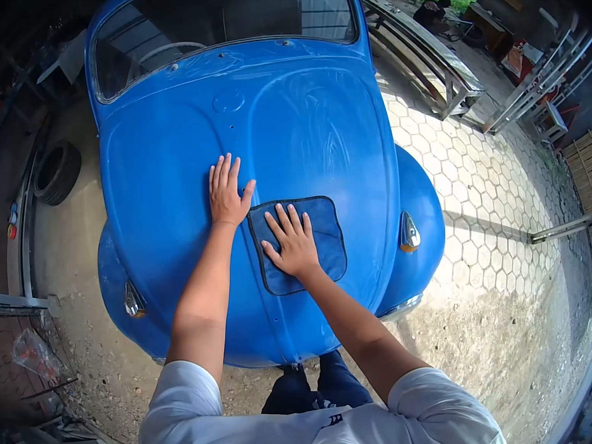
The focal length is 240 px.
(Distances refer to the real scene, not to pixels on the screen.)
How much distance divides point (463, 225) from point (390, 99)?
4.169 feet

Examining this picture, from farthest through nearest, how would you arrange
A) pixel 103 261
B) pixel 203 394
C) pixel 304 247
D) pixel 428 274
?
pixel 428 274 > pixel 103 261 > pixel 304 247 > pixel 203 394

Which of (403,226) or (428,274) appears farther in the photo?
(428,274)

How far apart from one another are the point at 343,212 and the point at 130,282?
2.410 feet

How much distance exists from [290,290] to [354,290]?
20.2 cm

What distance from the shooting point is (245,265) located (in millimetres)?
593

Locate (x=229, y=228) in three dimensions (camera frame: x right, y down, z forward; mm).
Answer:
(-148, 14, 510)

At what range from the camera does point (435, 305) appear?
4.617 ft

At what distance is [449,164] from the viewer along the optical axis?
5.621 ft

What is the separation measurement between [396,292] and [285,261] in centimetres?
54.4

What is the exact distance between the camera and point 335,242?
61.6 centimetres

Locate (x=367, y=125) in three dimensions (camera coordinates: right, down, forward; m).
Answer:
(0.224, -0.303, 0.672)

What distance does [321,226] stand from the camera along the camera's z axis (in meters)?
0.60

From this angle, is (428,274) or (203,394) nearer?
(203,394)

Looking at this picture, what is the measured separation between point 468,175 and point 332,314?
2072mm

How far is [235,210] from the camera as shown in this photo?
52.9 cm

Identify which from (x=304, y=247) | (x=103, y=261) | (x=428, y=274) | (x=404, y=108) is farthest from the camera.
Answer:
(x=404, y=108)

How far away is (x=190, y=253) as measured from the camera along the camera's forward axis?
0.56 metres

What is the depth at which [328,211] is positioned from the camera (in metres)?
0.60

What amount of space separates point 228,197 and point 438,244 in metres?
0.84

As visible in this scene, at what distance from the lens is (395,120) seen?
1762mm

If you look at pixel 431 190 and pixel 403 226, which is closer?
pixel 403 226

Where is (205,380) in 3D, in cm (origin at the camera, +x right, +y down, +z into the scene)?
(-11.5, 20.1, 23.3)
